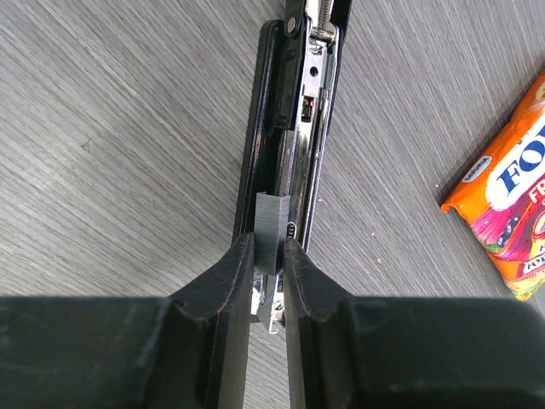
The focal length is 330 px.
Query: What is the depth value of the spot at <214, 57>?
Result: About 0.146 m.
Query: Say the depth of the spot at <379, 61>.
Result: About 0.180 m.
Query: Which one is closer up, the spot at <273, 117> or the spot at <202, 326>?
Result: The spot at <202, 326>.
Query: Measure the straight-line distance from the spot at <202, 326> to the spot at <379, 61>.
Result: About 0.177 m.
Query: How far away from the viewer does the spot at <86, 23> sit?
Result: About 0.124 m.
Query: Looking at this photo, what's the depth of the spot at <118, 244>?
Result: About 0.151 m.
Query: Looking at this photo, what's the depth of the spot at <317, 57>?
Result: About 0.136 m.
